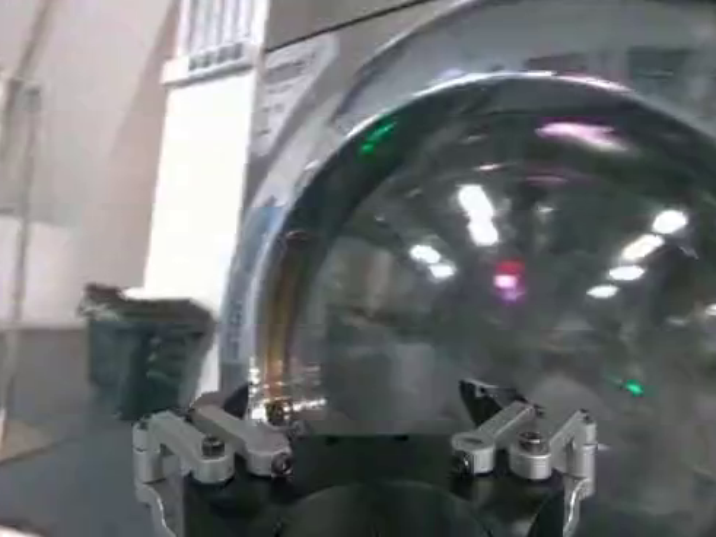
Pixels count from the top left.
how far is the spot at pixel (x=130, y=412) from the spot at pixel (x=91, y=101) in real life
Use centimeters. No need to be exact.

It's about 100 cm.

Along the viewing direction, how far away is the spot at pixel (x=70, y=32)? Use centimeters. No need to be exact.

That's 127 cm.

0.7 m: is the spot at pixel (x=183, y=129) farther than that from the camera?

yes

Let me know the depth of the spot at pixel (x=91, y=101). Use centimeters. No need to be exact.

138 cm from the camera.

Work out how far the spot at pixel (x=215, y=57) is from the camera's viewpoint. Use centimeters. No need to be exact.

I'd say 172 cm.

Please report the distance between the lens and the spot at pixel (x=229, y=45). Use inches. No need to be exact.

Maybe 67 in.

